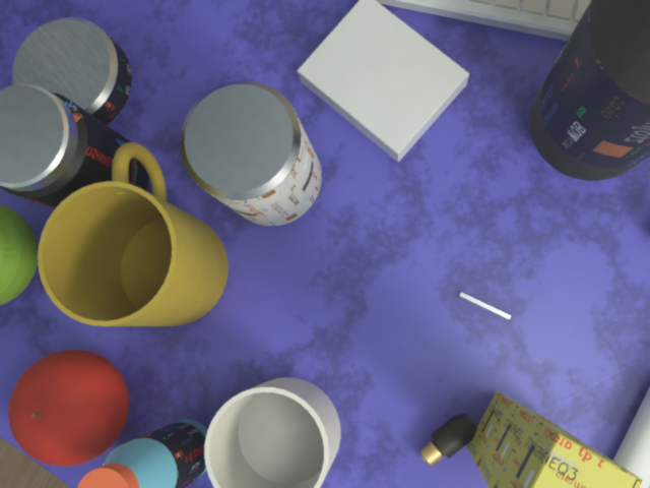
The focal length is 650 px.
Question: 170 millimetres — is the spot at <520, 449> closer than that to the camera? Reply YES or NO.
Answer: NO

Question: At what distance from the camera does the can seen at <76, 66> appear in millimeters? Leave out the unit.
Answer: 486

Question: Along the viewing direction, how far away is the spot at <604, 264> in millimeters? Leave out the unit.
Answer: 458

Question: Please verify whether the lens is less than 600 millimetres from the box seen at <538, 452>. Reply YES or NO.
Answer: YES

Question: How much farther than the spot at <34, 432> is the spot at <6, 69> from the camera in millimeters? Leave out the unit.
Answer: 114

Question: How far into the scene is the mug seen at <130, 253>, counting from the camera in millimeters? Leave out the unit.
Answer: 496

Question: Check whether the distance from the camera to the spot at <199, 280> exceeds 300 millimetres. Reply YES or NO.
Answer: YES

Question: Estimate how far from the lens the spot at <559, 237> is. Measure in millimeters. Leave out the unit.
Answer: 464

